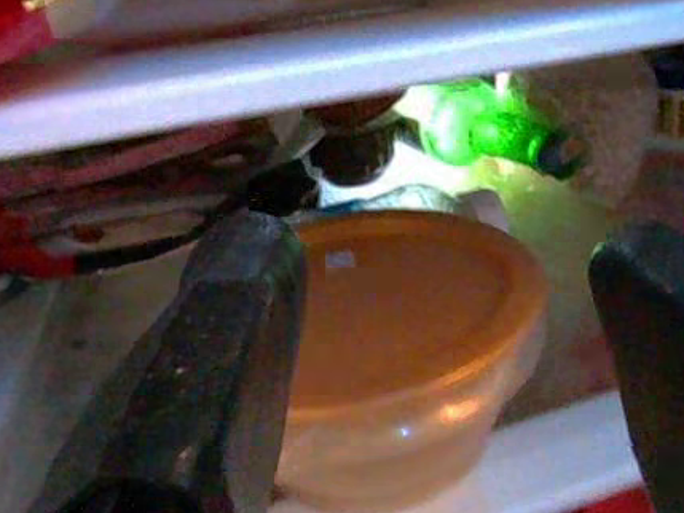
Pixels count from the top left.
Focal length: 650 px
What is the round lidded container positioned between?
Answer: The two dark gripper fingers
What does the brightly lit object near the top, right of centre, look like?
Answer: A green glass bottle
How far off is point (271, 59) from whoever took this picture? (in centimetres) Answer in JSON.
Answer: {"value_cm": 13.4}
I'd like the distance from the camera to point (495, 443). (in centimetres) Answer in JSON.
Answer: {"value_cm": 21.0}
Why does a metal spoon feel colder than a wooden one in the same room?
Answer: Metal conducts heat away from your hand faster than wood does.
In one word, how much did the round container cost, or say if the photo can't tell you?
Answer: Unknown
Depth ordering question: point (528, 195) in front of the orange tub located at (412, 344) relative to the camera? Answer in JSON.
Answer: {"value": false}
